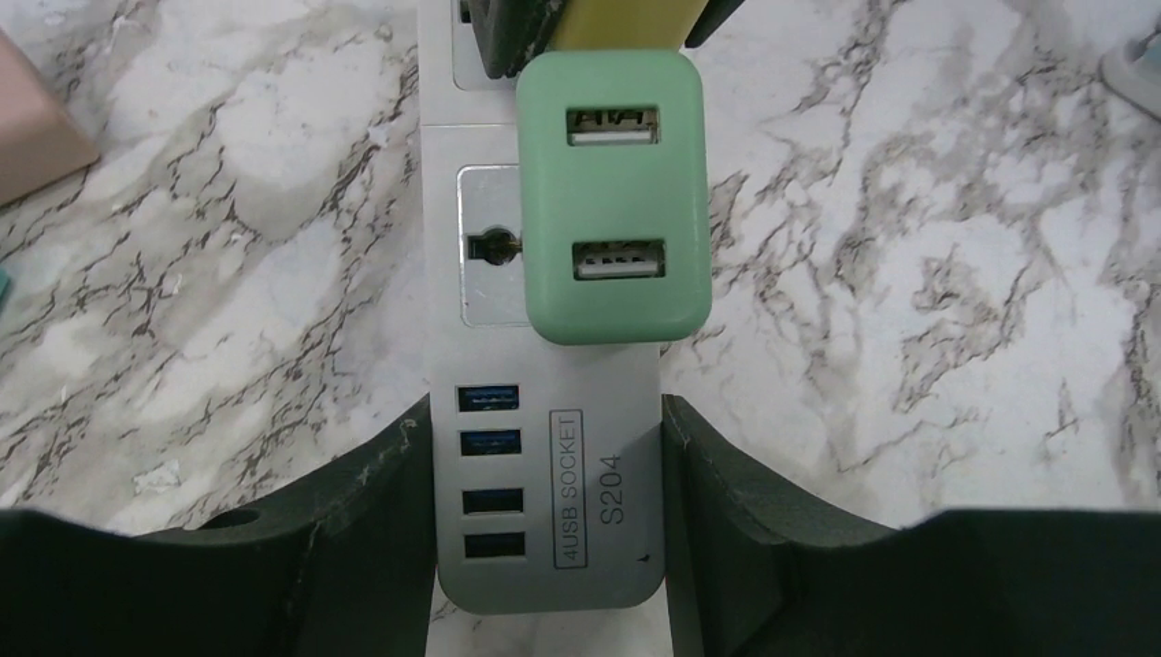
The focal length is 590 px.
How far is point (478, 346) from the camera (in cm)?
12.4
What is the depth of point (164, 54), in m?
0.194
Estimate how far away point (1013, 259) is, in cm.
23.3
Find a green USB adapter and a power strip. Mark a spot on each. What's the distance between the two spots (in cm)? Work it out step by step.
Green USB adapter: at (611, 115), depth ≈ 9.2 cm
Power strip: at (545, 409), depth ≈ 12.4 cm
Offset in the image plane ≈ 5.1 cm
Depth offset = 12.4 − 9.2 = 3.2 cm
Distance = √(offset in the image plane² + depth offset²) = √(5.1² + 3.2²) = 6.0 cm
